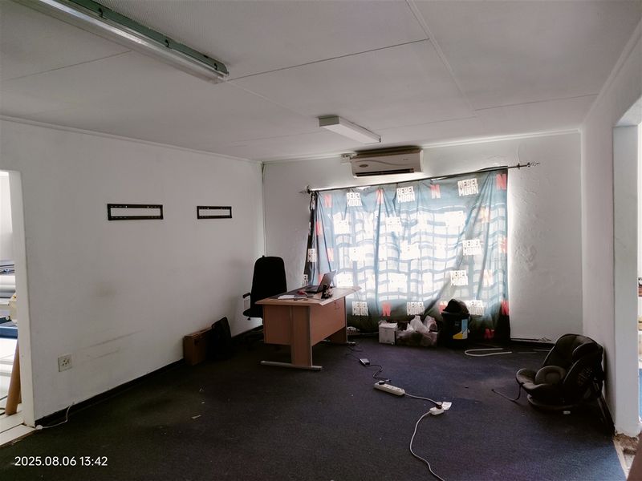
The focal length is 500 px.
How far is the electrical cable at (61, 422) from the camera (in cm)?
417.9
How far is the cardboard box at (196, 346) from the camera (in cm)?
569.0
